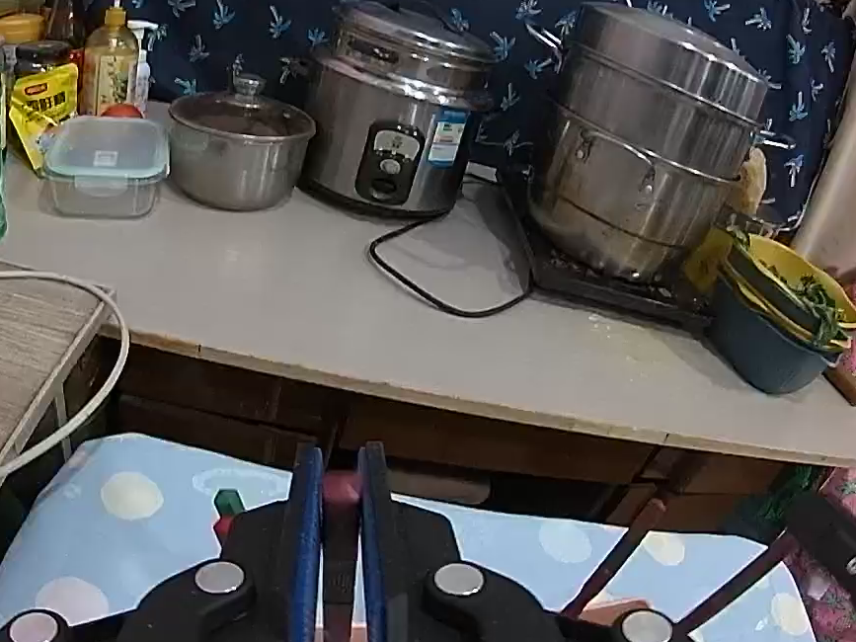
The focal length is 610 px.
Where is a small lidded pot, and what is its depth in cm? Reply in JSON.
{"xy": [238, 148], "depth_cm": 69.5}
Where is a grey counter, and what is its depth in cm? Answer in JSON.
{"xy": [297, 281], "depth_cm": 64.4}
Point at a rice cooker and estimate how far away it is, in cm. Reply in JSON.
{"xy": [393, 116], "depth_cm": 71.9}
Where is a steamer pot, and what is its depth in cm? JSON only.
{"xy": [650, 135], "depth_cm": 61.8}
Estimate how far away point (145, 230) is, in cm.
66.6
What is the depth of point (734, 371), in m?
0.691
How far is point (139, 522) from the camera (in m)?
0.401
